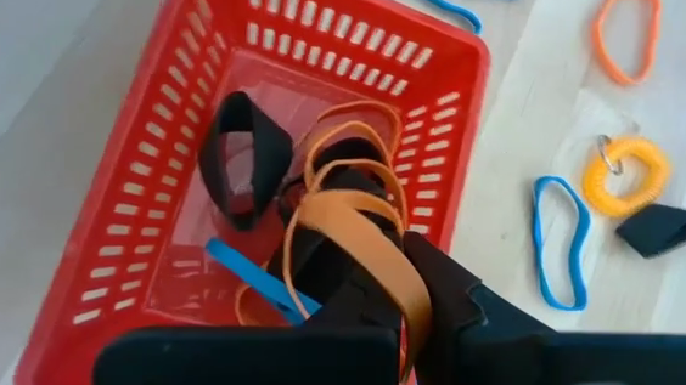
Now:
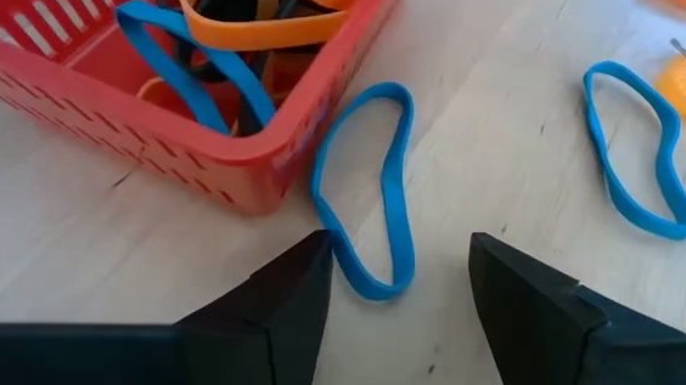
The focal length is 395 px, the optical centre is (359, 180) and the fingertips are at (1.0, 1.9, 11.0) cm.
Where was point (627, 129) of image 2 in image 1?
[556, 225]
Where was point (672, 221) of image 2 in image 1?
[571, 307]
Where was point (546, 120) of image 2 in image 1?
[508, 228]
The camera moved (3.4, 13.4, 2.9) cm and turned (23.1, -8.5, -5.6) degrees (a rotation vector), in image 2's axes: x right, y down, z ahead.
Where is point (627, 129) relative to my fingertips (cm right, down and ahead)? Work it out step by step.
In image 1: (556, 225)
Lens distortion: small
Without the rotation = (556, 225) rotated by (-23.1, 8.5, 5.6) degrees = (662, 449)
Shift in y = 449 - 129 = 320 px
Pixels from centre = 449 - 180 = 269 px
Depth = (focal length * move down - pixels from centre * move ahead) / shift = (395 * 13.4 - 269 * 2.9) / 320 = (5293 - 780.1) / 320 = 4512.9 / 320 = 14.1 cm
Right of the camera = (x - centre x) * depth / focal length = (627 - 359) * 14.1 / 395 = 9.6 cm
Down from the camera = (y - centre y) * depth / focal length = (129 - 180) * 14.1 / 395 = -1.8 cm
Offset = (right, down, depth) - fingertips = (9.6, -1.8, 14.1) - (1.0, 1.9, 11.0) = (8.6, -3.7, 3.1) cm
Would closing now pinch that exact spot? no
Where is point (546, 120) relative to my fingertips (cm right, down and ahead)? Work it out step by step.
In image 1: (508, 228)
Lens distortion: small
Without the rotation = (508, 228) rotated by (-23.1, 8.5, 5.6) degrees = (596, 443)
Shift in y = 443 - 120 = 323 px
Pixels from centre = 443 - 180 = 263 px
Depth = (focal length * move down - pixels from centre * move ahead) / shift = (395 * 13.4 - 263 * 2.9) / 323 = (5293 - 762.7) / 323 = 4530.3 / 323 = 14.0 cm
Right of the camera = (x - centre x) * depth / focal length = (546 - 359) * 14.0 / 395 = 6.6 cm
Down from the camera = (y - centre y) * depth / focal length = (120 - 180) * 14.0 / 395 = -2.1 cm
Offset = (right, down, depth) - fingertips = (6.6, -2.1, 14.0) - (1.0, 1.9, 11.0) = (5.6, -4.0, 3.0) cm
Would closing now pinch that exact spot? no
